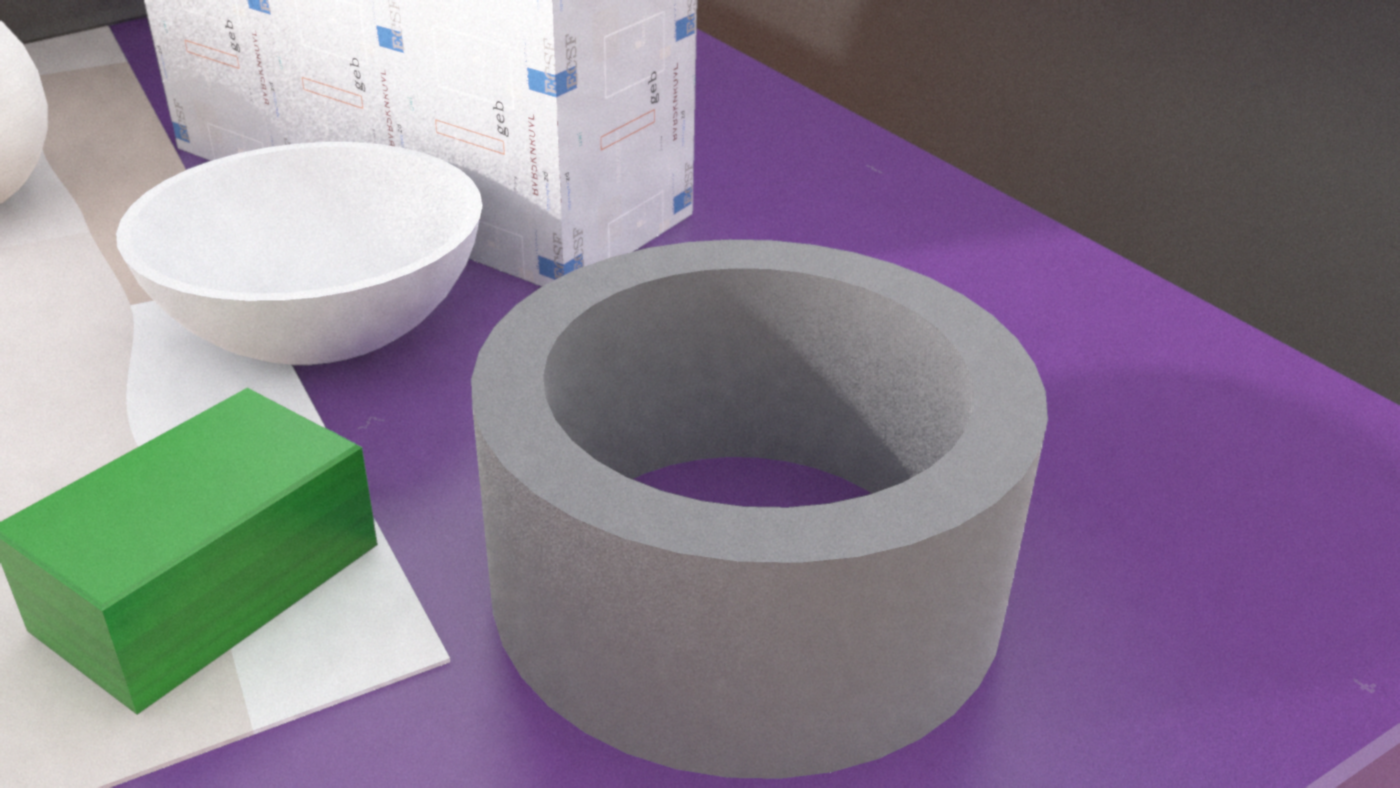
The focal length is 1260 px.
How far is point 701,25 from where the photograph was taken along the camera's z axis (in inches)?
33.21

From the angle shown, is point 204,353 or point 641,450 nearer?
point 641,450

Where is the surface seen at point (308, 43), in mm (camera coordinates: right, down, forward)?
(-109, -98, 351)

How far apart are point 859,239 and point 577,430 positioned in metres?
0.149

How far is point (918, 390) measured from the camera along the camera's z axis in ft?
0.817

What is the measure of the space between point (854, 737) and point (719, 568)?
0.149 ft

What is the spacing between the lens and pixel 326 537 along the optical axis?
0.240 metres

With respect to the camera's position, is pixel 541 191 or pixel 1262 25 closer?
pixel 541 191

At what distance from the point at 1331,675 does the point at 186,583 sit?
0.673ft

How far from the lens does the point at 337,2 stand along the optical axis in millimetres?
337

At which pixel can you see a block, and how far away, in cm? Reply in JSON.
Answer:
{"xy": [187, 544], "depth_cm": 21.5}

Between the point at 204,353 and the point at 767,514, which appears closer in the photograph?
the point at 767,514

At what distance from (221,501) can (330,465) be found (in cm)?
2.0

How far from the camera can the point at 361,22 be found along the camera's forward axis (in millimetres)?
335

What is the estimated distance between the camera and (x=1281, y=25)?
0.490 meters

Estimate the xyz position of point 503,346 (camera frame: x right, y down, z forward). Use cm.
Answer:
(-3.6, -0.9, 23.0)

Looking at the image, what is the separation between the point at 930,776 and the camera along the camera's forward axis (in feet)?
0.694

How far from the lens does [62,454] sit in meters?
0.277
